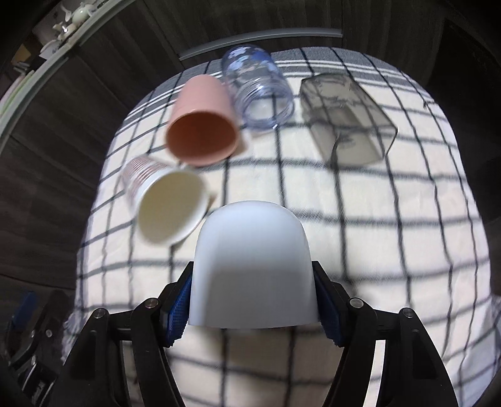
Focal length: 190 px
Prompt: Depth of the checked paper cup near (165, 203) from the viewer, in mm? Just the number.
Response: 154

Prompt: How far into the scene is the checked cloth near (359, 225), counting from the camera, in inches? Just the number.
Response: 6.0

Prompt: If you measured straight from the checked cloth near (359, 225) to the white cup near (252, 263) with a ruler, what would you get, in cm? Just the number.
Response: 12.1

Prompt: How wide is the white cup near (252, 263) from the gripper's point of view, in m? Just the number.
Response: 0.058

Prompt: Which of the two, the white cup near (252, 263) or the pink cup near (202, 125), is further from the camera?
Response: pink cup

